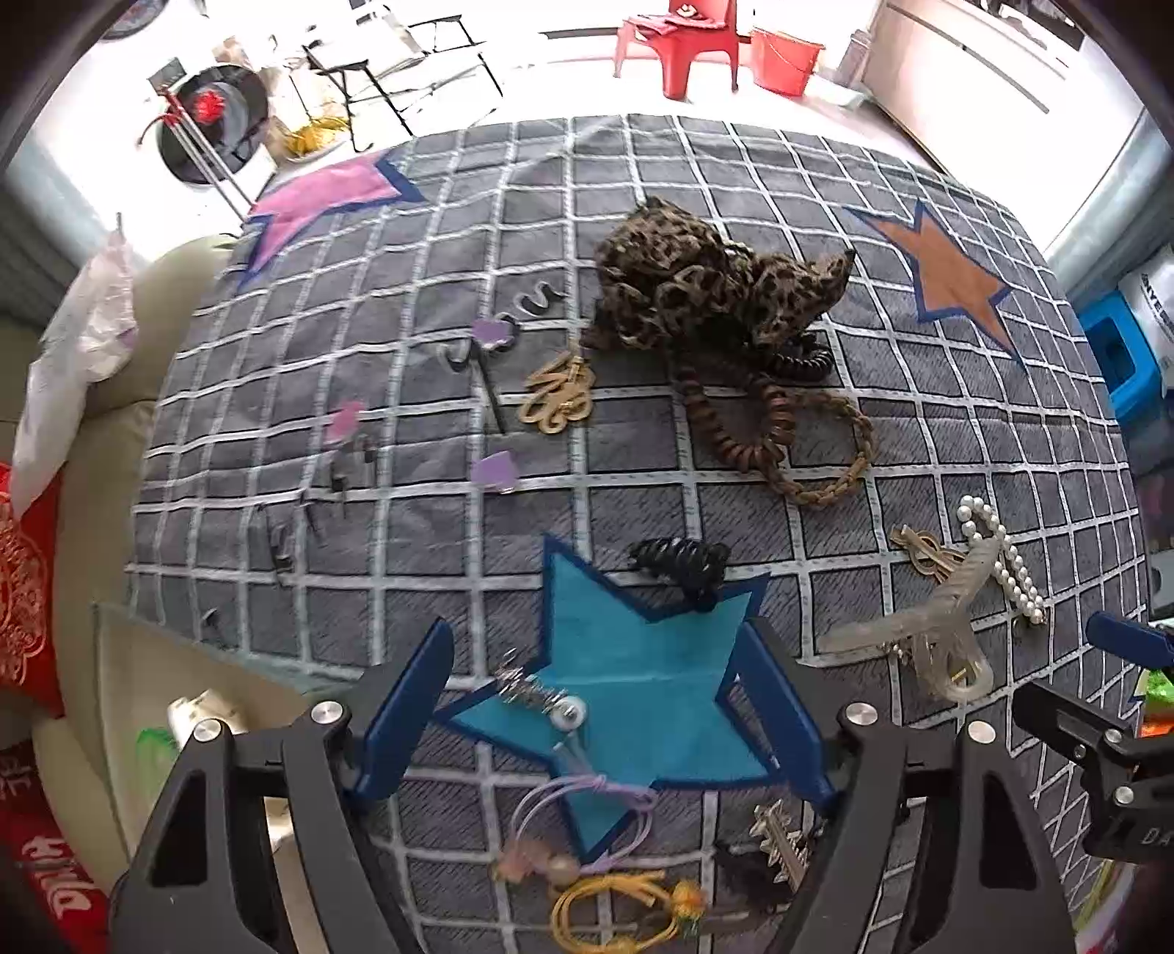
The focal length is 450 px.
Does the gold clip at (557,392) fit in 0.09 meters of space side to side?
yes
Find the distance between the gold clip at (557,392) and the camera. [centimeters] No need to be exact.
about 19 centimeters
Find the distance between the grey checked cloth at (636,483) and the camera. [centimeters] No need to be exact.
about 18 centimeters
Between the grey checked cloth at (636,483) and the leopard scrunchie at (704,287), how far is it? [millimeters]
about 84 millimeters
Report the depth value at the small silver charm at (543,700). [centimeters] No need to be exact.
about 16 centimeters
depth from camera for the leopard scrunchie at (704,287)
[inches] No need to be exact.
about 6 inches
